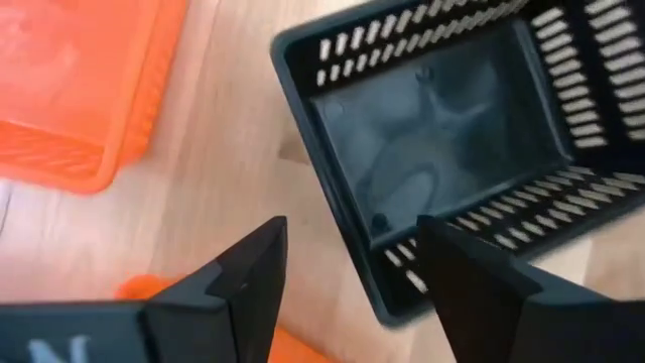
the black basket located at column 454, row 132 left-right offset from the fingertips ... 6 centimeters to the right.
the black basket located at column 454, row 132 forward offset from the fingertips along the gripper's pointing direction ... 8 centimeters.
